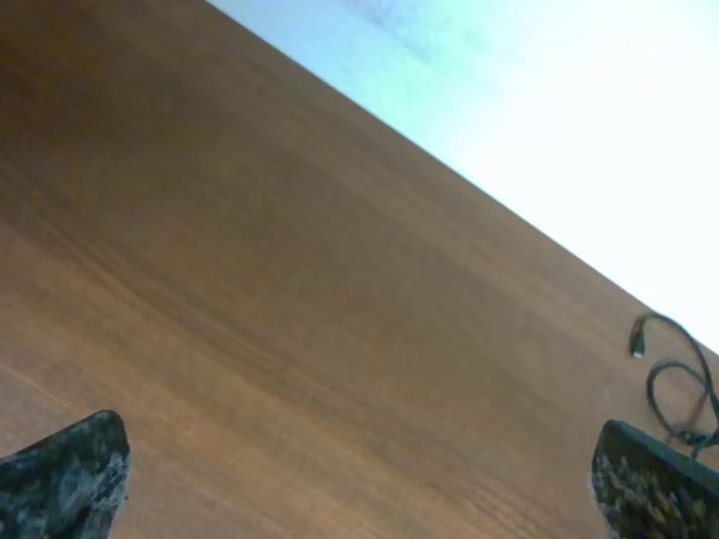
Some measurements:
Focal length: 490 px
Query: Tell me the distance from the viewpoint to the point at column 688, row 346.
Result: 0.721 m
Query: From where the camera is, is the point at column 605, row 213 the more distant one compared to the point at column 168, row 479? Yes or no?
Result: yes
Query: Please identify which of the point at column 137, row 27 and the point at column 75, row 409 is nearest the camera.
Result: the point at column 75, row 409
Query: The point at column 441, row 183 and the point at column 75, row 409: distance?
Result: 0.506 m
